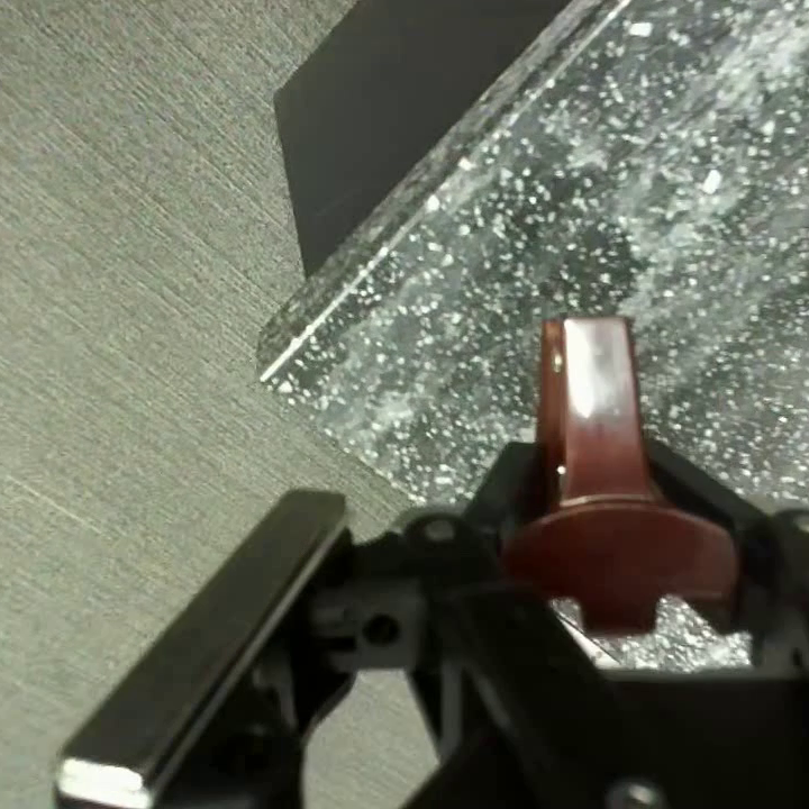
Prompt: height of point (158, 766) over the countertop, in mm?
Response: roughly 163 mm

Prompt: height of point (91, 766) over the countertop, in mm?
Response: roughly 163 mm

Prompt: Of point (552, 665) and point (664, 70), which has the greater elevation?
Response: point (552, 665)

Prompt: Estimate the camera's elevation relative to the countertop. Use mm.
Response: roughly 224 mm

